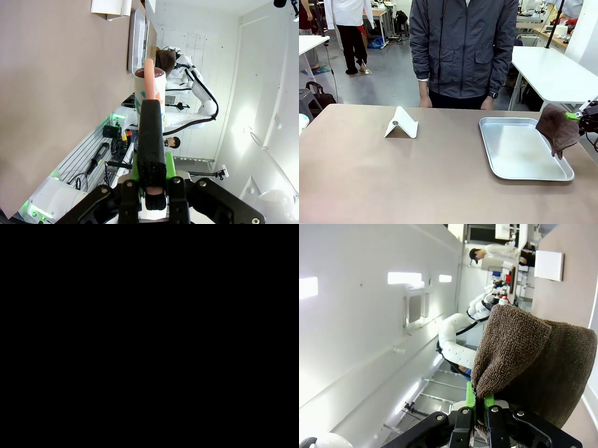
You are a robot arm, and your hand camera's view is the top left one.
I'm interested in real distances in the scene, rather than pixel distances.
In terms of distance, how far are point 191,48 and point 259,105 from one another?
206.7 cm

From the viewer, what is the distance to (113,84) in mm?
655

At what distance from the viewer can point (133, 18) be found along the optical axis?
28.72 inches

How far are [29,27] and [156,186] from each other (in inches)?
11.00

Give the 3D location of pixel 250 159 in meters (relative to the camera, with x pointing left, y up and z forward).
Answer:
(-1.732, -0.682, 2.594)

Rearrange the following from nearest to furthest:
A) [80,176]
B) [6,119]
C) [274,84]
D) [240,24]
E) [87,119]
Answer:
[6,119] < [87,119] < [80,176] < [274,84] < [240,24]

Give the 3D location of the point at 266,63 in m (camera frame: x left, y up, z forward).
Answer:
(-1.926, 0.982, 2.306)

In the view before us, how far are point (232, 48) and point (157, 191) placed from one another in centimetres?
431.5

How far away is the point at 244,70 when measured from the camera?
321.7 cm

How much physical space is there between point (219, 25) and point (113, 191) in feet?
14.33

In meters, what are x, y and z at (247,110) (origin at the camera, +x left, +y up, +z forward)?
(-1.867, 0.199, 2.975)

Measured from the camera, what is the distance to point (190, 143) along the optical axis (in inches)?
174.56

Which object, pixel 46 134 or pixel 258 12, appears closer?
pixel 46 134

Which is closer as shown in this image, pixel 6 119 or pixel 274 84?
pixel 6 119

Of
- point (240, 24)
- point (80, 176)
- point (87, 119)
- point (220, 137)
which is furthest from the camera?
point (220, 137)

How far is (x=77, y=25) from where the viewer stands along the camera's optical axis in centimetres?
31.7

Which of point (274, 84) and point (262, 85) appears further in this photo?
point (262, 85)

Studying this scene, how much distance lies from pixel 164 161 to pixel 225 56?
13.857 feet

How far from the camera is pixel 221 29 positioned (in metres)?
3.43

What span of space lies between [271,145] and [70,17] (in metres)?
2.64

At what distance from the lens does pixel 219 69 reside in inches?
146.79

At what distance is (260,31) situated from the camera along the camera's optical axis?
7.936ft

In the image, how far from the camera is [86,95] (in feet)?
1.44
